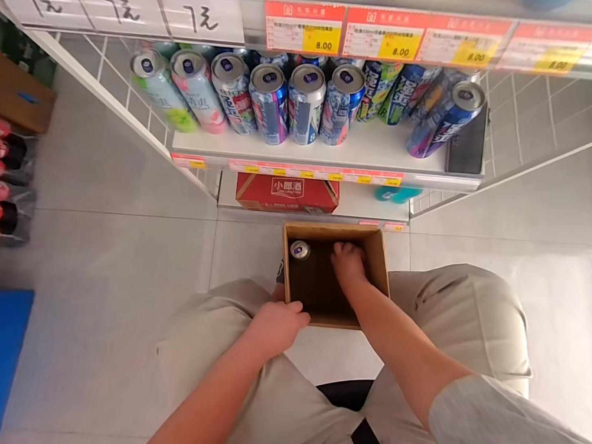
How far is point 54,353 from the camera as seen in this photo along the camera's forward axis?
3.235 feet

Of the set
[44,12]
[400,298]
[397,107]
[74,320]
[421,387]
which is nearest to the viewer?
[44,12]

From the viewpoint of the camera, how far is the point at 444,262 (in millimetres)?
1162

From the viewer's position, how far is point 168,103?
1.515 ft

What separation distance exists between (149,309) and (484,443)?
1326mm

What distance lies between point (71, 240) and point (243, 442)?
117.3 cm

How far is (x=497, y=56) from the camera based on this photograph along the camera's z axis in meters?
0.234

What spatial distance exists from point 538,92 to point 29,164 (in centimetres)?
165.1

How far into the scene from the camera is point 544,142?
449 mm

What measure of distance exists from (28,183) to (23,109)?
0.290 metres

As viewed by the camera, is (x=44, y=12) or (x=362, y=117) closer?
(x=44, y=12)

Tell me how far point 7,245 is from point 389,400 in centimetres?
139.0

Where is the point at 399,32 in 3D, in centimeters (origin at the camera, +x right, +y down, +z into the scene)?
(9.3, -17.0, 22.6)

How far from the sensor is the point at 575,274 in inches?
51.93

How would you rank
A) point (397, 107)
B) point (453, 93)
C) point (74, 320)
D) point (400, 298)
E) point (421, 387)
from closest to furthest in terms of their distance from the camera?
point (421, 387)
point (453, 93)
point (397, 107)
point (400, 298)
point (74, 320)

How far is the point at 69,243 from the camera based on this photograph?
1093mm

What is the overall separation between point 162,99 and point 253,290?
555mm

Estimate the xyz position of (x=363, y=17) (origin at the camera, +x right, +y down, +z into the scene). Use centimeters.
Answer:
(5.9, -17.9, 22.0)

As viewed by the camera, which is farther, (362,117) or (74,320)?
(74,320)

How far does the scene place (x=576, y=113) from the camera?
0.399 m

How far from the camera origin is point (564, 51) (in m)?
0.226

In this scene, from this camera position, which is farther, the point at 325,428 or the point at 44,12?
the point at 325,428

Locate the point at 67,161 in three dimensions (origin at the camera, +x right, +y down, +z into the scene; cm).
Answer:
(-99.8, -26.3, 109.9)
